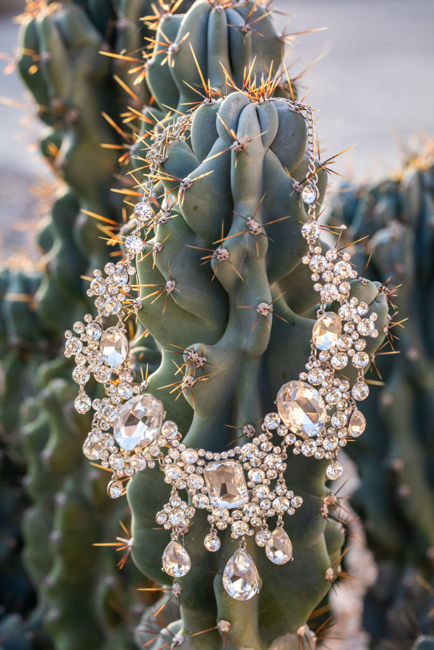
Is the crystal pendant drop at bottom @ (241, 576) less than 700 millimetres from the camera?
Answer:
Yes.
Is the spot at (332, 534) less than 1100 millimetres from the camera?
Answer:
Yes.
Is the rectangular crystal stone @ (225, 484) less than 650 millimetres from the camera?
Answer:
Yes.
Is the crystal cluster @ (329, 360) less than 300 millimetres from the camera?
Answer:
No.
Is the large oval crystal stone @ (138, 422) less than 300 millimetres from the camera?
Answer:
No.
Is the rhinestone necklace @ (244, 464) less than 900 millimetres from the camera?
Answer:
Yes.
